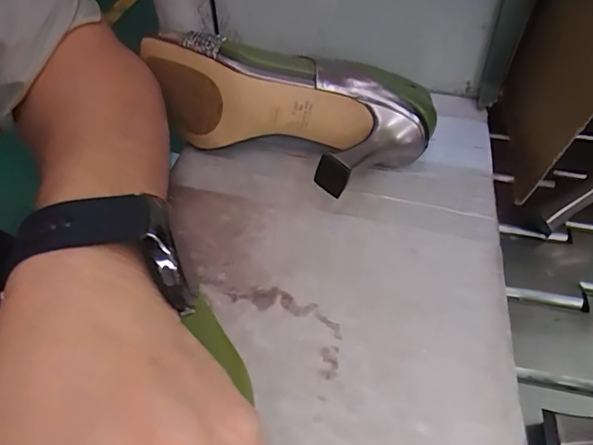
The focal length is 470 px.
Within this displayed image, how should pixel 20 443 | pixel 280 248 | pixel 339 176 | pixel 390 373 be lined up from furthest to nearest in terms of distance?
pixel 280 248 → pixel 339 176 → pixel 390 373 → pixel 20 443

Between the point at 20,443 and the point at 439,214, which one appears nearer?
the point at 20,443

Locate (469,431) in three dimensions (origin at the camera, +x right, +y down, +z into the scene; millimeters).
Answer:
(86, 104, 232)

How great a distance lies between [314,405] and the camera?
0.24 metres

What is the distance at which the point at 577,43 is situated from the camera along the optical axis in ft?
1.16

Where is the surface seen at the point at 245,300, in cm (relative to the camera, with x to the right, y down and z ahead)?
(-3.1, 4.7, 28.5)

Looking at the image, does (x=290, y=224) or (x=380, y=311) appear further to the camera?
(x=290, y=224)

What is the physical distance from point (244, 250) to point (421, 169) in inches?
6.09

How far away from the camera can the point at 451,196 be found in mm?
339

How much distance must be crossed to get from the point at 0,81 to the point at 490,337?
1.009 ft

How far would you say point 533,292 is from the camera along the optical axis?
0.35 metres

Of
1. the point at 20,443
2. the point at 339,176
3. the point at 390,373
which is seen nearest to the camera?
the point at 20,443

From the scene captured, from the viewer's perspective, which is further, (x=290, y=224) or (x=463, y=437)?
(x=290, y=224)

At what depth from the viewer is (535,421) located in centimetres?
28.8

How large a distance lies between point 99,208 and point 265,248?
5.69 inches

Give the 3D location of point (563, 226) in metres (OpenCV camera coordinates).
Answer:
(0.219, 0.004, 0.384)

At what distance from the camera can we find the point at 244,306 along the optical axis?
11.13 inches

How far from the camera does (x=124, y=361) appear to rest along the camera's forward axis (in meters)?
0.15

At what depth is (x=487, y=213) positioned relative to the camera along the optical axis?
328mm

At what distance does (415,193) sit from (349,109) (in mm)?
77

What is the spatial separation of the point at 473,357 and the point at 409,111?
0.17 m

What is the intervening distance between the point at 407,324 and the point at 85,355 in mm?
180

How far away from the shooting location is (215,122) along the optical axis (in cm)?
34.4
